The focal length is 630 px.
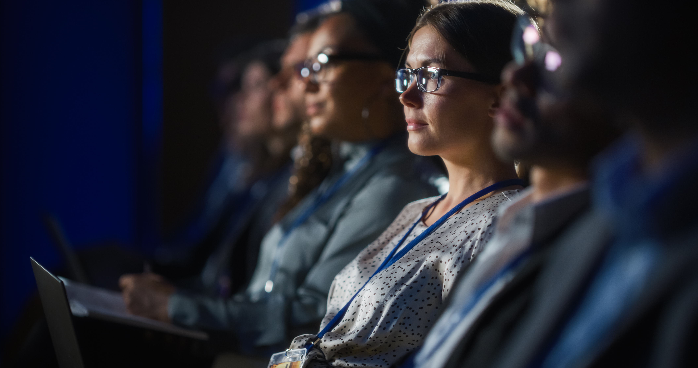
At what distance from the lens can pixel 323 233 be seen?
176 cm

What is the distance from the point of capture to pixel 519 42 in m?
0.80

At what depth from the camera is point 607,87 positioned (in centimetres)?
63

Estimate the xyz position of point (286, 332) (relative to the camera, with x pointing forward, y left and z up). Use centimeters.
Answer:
(159, 16, -38)

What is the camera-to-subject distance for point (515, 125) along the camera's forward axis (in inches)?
29.2

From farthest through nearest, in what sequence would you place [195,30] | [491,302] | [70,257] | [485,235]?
[195,30], [70,257], [485,235], [491,302]

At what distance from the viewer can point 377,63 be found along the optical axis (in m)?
1.81

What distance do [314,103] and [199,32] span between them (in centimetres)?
343

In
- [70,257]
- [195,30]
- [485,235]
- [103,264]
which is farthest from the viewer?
[195,30]

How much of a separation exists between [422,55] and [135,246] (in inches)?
158

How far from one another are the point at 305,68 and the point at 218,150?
3.39 m

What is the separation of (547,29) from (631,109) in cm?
20

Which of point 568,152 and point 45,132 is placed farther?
point 45,132

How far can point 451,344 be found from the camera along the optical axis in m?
0.76

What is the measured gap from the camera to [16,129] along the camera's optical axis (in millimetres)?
3955

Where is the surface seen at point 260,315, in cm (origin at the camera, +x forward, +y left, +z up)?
(164, 23, -34)

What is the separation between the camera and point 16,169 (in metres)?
3.98

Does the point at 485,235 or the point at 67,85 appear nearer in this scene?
the point at 485,235

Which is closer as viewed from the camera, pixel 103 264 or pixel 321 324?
pixel 321 324

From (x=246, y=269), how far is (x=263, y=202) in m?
0.46

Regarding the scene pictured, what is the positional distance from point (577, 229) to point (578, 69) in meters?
0.18

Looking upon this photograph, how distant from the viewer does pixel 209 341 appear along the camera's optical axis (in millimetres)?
1639

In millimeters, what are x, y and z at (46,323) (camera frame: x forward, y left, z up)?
(1539, 749, -346)
